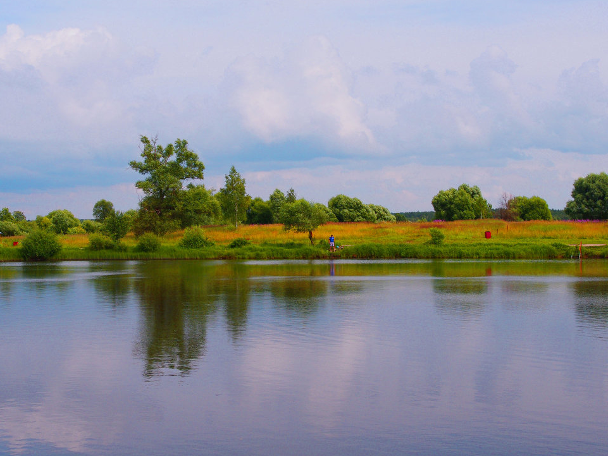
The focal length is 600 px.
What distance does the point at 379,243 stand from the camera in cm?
4764

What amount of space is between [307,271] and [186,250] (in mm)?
16954

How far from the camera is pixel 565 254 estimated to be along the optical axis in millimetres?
41918

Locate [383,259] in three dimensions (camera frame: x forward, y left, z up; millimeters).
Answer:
(42791, -5581, -2238)

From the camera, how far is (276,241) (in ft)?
164

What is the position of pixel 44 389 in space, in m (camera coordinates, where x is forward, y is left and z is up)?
(9.40, 4.10, -2.55)

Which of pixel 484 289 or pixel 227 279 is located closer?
pixel 484 289

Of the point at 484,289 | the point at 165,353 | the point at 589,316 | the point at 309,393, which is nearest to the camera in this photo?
the point at 309,393

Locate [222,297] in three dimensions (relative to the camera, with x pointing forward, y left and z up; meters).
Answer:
(20.75, 2.83, -2.41)

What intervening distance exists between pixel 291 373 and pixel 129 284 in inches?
709

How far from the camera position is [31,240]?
4586 centimetres

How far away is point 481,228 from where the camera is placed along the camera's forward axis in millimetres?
53773

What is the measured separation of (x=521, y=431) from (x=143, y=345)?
7.91 metres

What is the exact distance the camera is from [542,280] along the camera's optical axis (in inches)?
1045

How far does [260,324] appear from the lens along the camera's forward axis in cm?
1505

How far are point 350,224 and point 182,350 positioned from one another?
160ft

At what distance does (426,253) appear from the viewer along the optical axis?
141 feet

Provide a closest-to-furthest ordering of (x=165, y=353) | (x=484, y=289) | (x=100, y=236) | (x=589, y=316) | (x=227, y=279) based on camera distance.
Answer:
1. (x=165, y=353)
2. (x=589, y=316)
3. (x=484, y=289)
4. (x=227, y=279)
5. (x=100, y=236)

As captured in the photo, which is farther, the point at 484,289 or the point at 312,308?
the point at 484,289

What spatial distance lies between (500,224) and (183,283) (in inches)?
1449

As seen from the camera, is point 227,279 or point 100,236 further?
point 100,236

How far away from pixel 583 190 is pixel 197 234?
56.0m

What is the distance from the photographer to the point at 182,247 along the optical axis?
160 ft
